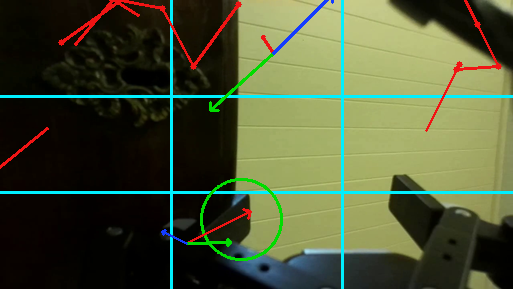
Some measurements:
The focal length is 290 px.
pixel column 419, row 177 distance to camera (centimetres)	105
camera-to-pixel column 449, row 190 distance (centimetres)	115
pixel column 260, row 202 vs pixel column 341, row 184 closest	pixel column 260, row 202
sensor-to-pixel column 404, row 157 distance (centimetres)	100
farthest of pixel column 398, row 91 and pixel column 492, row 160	pixel column 492, row 160
